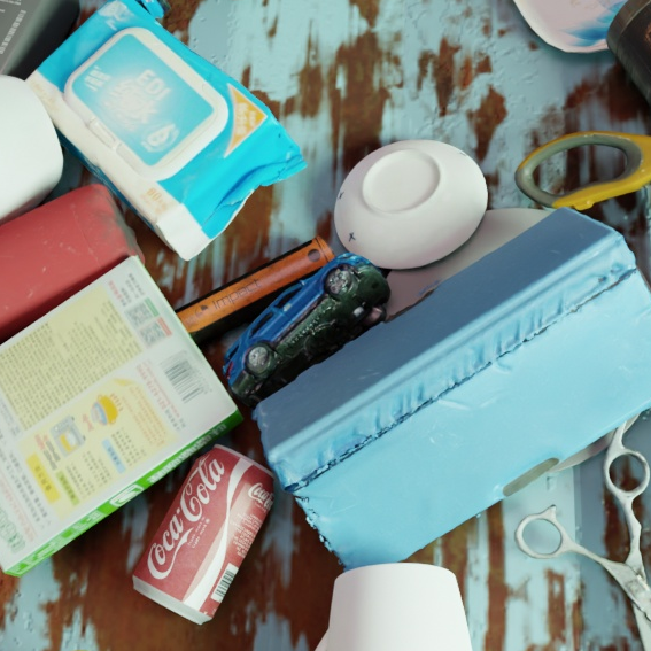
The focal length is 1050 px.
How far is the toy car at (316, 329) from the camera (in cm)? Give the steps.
Edge pixels: (223, 377), (382, 271)
True size ≈ 12.0 cm
Size in the image = √((382 − 223)² + (377 − 271)²) = 191 px
Depth = focal length × true size ÷ size in the image = 1050 × 12.0 ÷ 191 = 66.0 cm
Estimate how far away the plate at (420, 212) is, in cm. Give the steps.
Edge pixels: (333, 207), (487, 205)
True size ≈ 10.1 cm
Size in the image = √((487 − 333)² + (207 − 205)²) = 154 px
Depth = focal length × true size ÷ size in the image = 1050 × 10.1 ÷ 154 = 68.9 cm
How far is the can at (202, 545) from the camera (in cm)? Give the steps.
Edge pixels: (249, 457), (163, 607)
True size ≈ 10.3 cm
Size in the image = √((249 − 163)² + (607 − 457)²) = 173 px
Depth = focal length × true size ÷ size in the image = 1050 × 10.3 ÷ 173 = 62.5 cm
